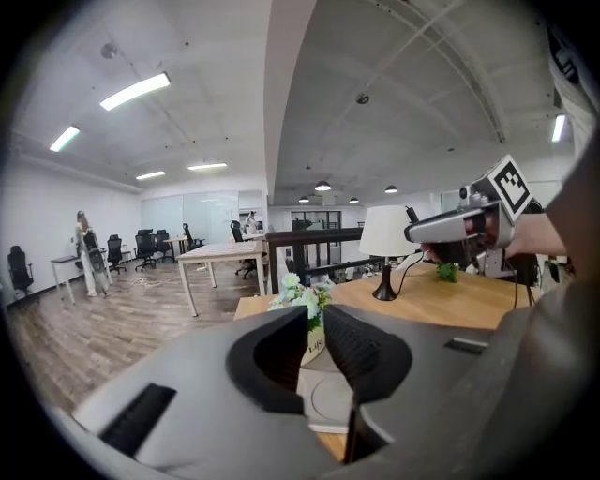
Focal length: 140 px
### How far is the spot at (x=400, y=273) located from the spot at (x=259, y=109)?
(A) 12.3 ft
(B) 2.0 ft
(C) 6.7 ft
(D) 3.6 ft
(A)

### In terms of distance to the camera, which is greater: the spot at (x=400, y=273) or the spot at (x=321, y=155)?
(A) the spot at (x=321, y=155)
(B) the spot at (x=400, y=273)
(A)

### How far is the spot at (x=201, y=197) from where the picture was taken?
(A) 6.5 ft
(B) 1.6 ft
(C) 3.2 ft
(D) 13.3 ft
(D)

